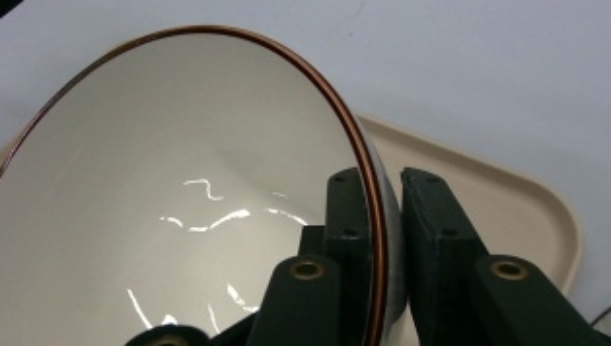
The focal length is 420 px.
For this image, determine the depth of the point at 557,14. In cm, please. About 27.6 cm.
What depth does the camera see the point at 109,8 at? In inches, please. 17.0 in or so.
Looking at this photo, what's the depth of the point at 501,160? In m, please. 0.231 m or so.
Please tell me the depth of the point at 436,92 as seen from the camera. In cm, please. Around 26.9 cm.
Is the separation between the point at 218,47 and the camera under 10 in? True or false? True.
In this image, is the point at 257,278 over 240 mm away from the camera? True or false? False.
